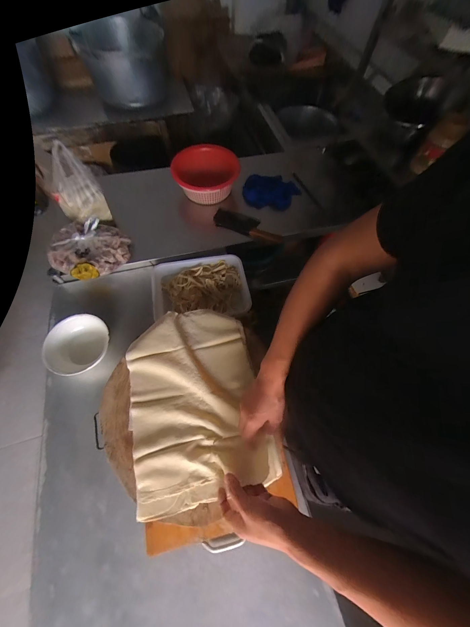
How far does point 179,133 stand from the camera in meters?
1.17

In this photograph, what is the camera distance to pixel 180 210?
86.1cm

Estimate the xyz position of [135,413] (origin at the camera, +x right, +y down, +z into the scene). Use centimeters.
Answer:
(-21.4, 21.5, 49.7)

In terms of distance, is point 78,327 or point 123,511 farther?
point 78,327

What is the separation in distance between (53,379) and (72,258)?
1.103ft

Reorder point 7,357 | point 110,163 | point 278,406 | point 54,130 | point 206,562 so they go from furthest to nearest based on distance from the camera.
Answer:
point 110,163, point 7,357, point 54,130, point 206,562, point 278,406

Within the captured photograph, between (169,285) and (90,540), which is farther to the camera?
(169,285)

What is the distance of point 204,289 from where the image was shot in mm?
702

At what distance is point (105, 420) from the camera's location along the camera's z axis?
49.2 centimetres

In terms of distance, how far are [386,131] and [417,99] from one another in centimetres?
12.8

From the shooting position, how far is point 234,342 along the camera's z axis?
22.65 inches

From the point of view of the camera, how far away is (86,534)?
48.8 cm

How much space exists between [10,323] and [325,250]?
165.4 centimetres

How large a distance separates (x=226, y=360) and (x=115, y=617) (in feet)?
1.73

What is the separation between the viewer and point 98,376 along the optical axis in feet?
2.04

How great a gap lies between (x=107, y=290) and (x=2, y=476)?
105.2 centimetres

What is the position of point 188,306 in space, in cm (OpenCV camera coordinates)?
(-14.1, -2.1, 69.4)

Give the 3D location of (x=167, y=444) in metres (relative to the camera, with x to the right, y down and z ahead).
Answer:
(-0.138, 0.268, 0.473)

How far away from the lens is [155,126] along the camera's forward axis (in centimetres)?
110.3

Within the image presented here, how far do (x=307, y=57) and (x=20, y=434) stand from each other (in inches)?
76.23

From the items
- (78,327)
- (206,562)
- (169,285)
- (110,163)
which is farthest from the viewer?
(110,163)

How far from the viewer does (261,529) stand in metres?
0.34

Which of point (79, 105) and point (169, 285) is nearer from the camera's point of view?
point (169, 285)
